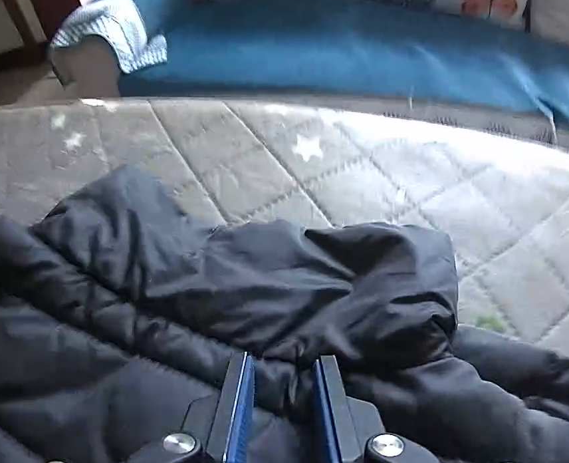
[INFO] point-to-point distance point (x=92, y=400)–point (x=494, y=20) (mm): 1437
[INFO] point-to-point distance point (x=520, y=28)–point (x=199, y=280) (mm): 1398
[INFO] point (x=354, y=433) distance from point (x=75, y=1) (mm): 2643
